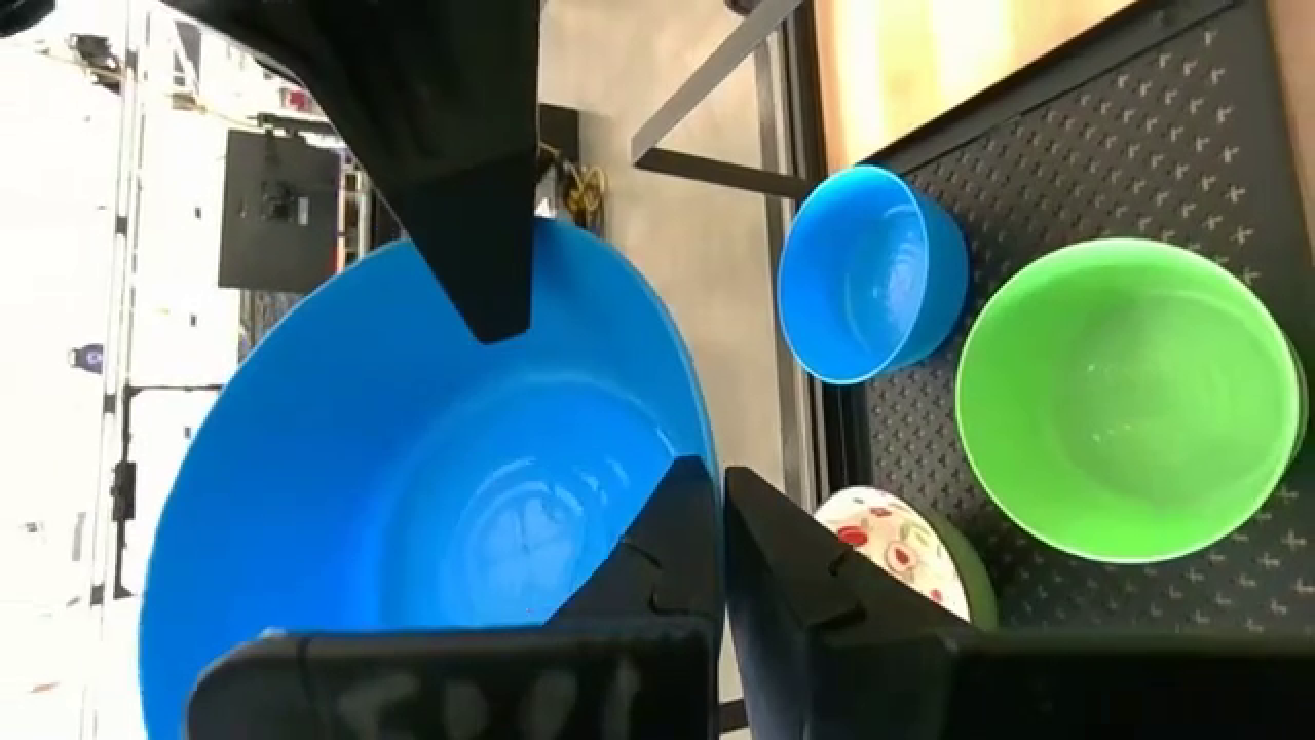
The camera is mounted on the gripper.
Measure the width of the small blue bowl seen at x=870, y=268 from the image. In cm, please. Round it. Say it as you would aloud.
eleven centimetres
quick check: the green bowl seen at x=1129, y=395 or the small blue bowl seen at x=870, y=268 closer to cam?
the green bowl
